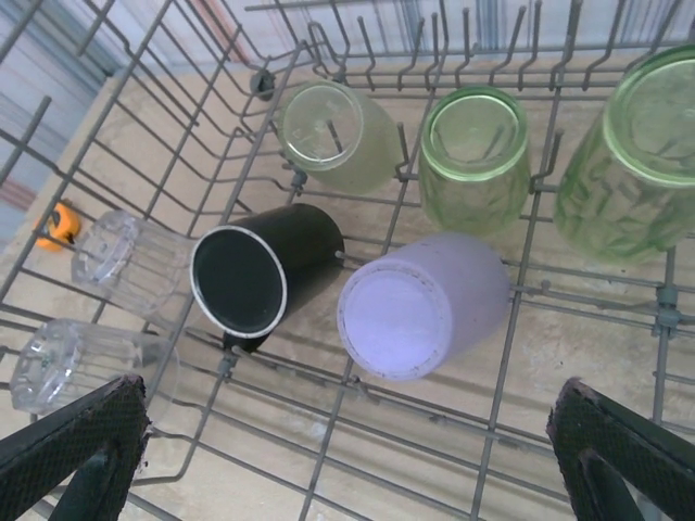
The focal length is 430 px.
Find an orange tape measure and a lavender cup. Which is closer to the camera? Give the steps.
Orange tape measure: pixel (60, 226), depth: about 54.2 cm
Lavender cup: pixel (418, 304), depth: about 20.1 cm
Depths: 20.1 < 54.2
Closer: lavender cup
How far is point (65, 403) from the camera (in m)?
0.292
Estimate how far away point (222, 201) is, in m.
0.495
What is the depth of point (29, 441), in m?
0.067
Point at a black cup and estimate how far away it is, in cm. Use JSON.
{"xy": [262, 277], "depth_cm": 28.3}
